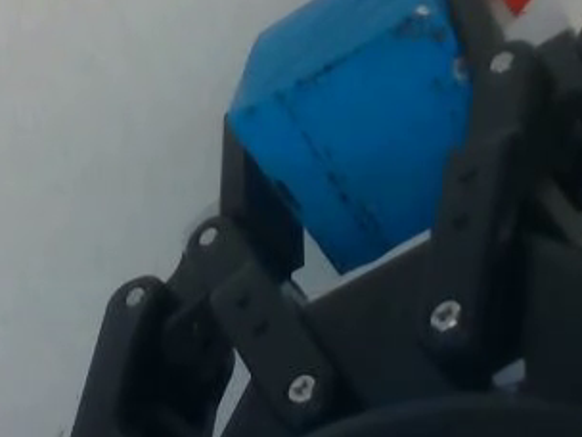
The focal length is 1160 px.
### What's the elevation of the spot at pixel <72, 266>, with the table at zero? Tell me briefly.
Its height is 0.0 inches.

